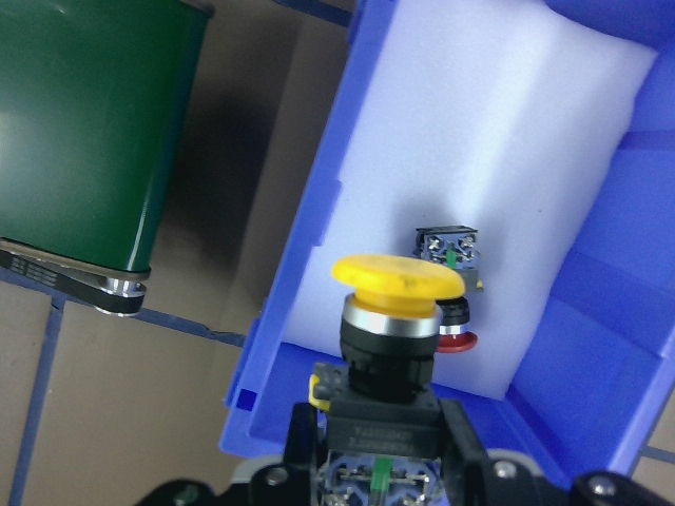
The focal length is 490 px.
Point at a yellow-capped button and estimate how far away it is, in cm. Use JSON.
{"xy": [399, 287], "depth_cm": 14.7}
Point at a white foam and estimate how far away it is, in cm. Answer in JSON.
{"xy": [496, 116], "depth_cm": 31.5}
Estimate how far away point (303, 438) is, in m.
0.13
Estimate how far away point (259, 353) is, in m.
0.23
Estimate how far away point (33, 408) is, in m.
0.37
